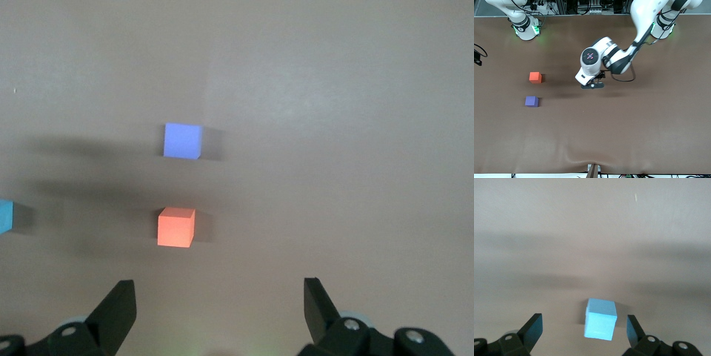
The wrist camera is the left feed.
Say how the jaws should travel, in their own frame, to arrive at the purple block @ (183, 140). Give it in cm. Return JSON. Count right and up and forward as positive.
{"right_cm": -8.5, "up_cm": 8.8, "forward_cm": 36.4}
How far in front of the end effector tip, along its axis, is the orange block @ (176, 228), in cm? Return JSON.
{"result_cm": 38.1}
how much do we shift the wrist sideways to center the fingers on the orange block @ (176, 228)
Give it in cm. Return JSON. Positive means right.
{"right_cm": -10.5}
